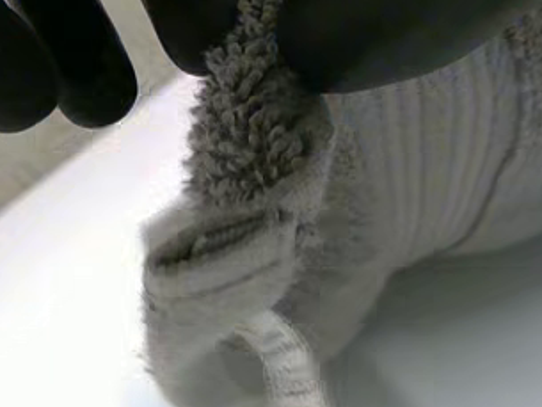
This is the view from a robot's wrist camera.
<question>Compared with point (537, 406), is point (134, 359) closer to the camera? (yes/no)</question>
<answer>no</answer>
<question>how far away is point (151, 75) from the camera in this shot
Use cm.</question>
<answer>Roughly 66.6 centimetres.</answer>
<question>Which lies at a shorter distance from the camera: point (59, 125) or point (125, 272)?</question>
<answer>Point (125, 272) is closer.</answer>
